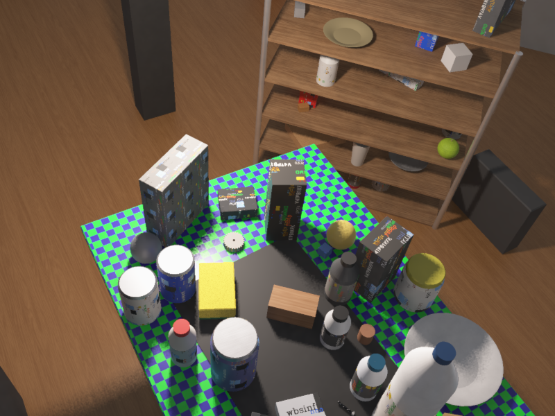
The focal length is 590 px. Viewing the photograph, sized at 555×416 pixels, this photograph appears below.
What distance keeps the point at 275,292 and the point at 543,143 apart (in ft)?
6.430

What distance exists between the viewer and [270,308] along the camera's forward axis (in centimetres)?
116.7

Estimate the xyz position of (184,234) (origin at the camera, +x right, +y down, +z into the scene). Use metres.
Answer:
(-0.210, 0.060, 1.317)

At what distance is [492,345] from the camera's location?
118.3 cm

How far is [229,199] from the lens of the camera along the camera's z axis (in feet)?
4.442

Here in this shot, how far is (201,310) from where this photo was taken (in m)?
1.156

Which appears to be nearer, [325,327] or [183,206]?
[325,327]

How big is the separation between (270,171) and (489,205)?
1.278 meters

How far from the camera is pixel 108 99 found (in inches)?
102.24

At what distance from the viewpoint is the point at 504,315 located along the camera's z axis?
206.6 centimetres

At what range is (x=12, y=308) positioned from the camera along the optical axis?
1927 mm

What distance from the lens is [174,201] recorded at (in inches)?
47.58

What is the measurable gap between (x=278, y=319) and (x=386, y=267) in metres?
0.243

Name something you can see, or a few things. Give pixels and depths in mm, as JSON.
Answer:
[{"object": "bottle", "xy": [342, 279], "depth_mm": 1158}, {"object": "can", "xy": [139, 295], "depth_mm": 1087}, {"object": "ball", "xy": [145, 247], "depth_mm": 1214}, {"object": "gear", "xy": [234, 242], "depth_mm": 1299}]

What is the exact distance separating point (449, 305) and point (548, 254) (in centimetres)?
49.7

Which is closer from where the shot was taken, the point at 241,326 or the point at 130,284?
the point at 241,326

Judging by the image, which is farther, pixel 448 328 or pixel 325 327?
pixel 448 328

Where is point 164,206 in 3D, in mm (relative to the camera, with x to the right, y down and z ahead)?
(-228, -3, 1176)
